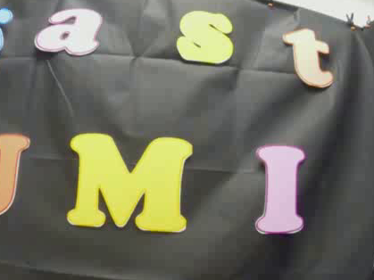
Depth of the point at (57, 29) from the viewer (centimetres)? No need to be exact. approx. 88 centimetres
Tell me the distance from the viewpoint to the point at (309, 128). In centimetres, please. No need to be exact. approx. 90 centimetres
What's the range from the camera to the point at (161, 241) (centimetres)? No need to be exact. approx. 77 centimetres
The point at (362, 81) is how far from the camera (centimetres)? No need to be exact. approx. 96 centimetres
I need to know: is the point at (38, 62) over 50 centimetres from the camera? yes
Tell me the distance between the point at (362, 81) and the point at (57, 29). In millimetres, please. approx. 1141 millimetres
